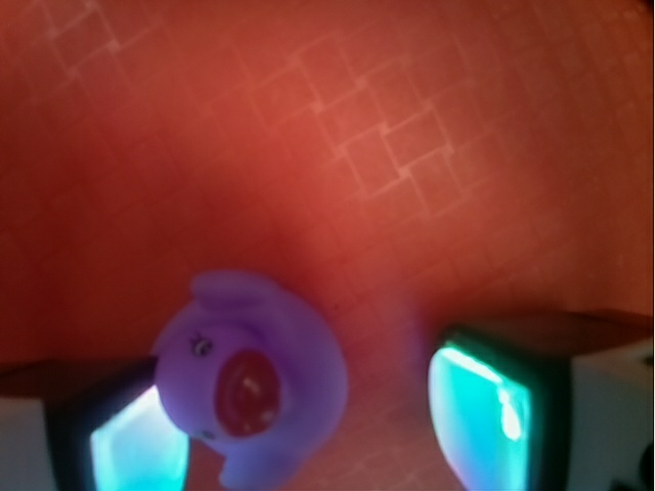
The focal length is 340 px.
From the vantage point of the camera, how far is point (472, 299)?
0.082 m
